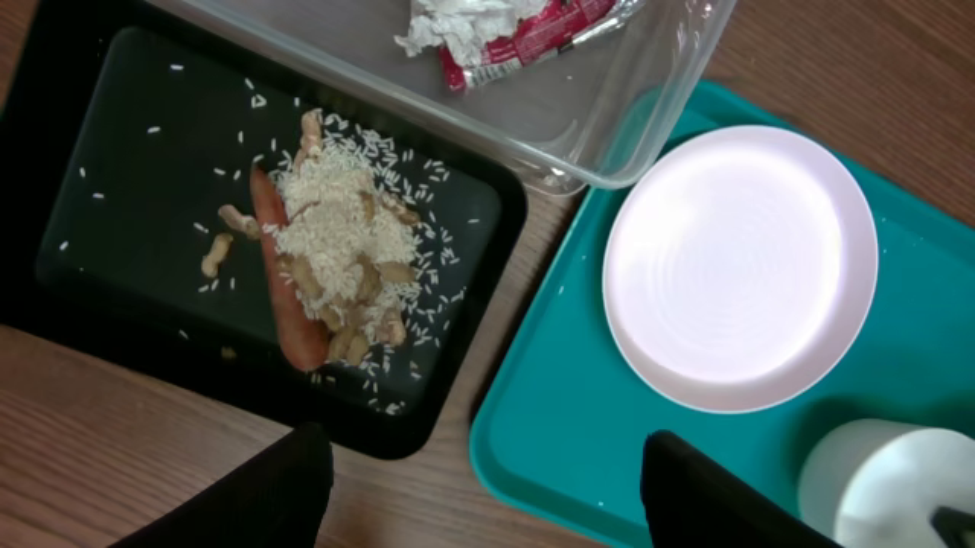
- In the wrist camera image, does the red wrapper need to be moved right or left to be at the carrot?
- left
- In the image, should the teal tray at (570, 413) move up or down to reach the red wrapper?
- up
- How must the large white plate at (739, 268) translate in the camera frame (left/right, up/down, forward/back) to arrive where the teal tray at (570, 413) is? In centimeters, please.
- left by 11.3 cm; down by 10.0 cm; forward by 0.8 cm
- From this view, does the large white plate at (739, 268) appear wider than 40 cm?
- no
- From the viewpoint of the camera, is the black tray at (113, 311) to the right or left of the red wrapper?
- left
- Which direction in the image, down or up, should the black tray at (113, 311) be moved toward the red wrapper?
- up
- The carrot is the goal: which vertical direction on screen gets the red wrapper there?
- down
